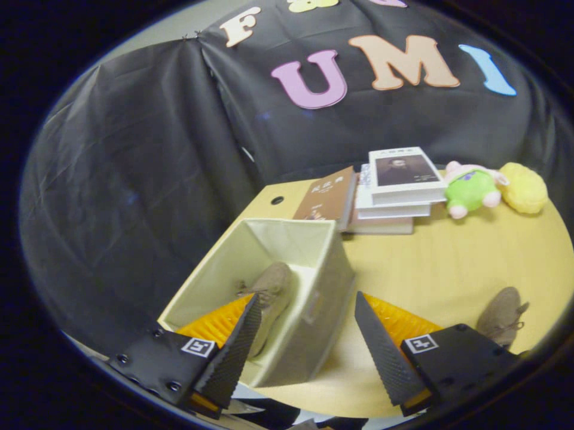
**Question:** Let me know the depth of the open pale-green fabric storage box at pixel (323, 286). Use meters. Reply in plain English.
**Answer:** I'd say 0.213 meters.

**Question:** which of the light wooden tabletop at pixel (449, 263) and the brown-covered book at pixel (329, 197) does the camera see from farther away
Reply in plain English.
**Answer:** It's the brown-covered book.

**Question:** Which is the more faraway one, the point at (475, 237) or the point at (388, 310)? Reply in plain English.
**Answer:** The point at (475, 237) is further away.

